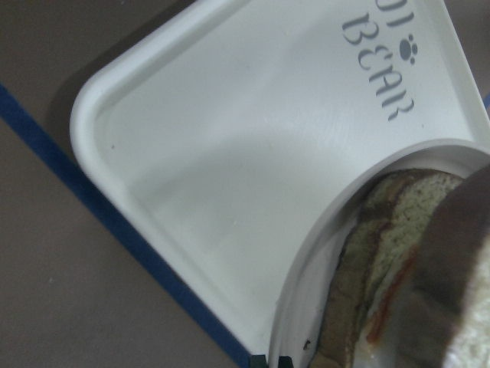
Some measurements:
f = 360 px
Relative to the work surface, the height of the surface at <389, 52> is 0 inches.
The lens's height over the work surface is 8 inches.
